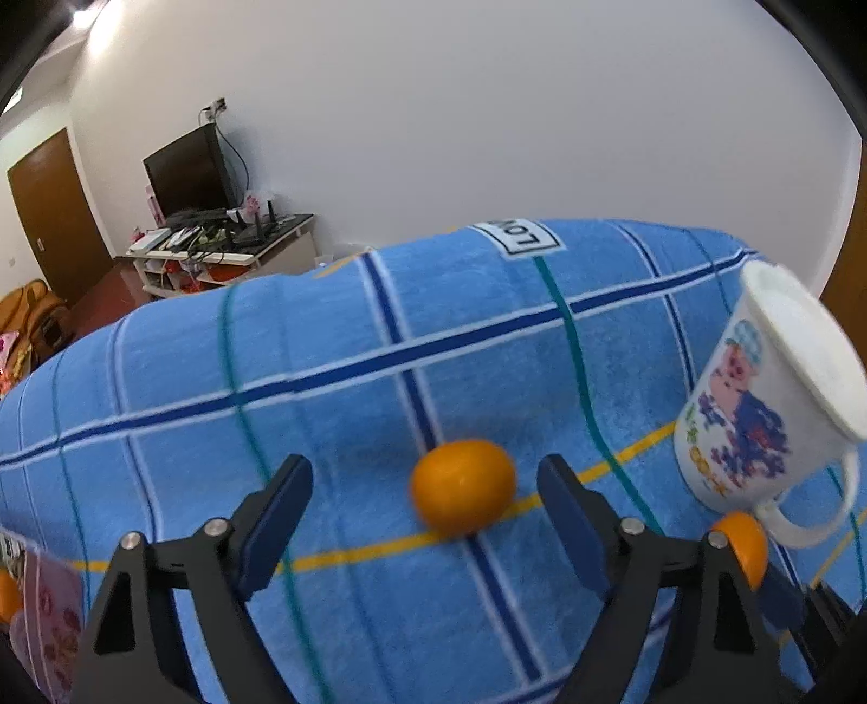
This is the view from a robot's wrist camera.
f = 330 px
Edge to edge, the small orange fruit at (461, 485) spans 4 centimeters.
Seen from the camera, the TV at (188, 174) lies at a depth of 111 centimeters.
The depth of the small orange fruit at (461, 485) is 11 centimeters.
